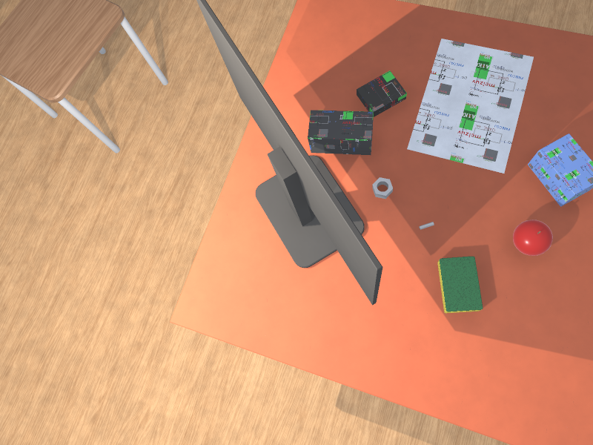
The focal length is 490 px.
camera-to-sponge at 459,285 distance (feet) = 3.1
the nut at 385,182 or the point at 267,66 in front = nut at 385,182
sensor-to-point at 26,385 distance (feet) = 6.2
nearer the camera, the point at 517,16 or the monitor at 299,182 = monitor at 299,182
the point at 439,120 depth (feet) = 3.6
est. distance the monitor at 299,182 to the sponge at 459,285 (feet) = 1.3
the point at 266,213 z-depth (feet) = 3.5
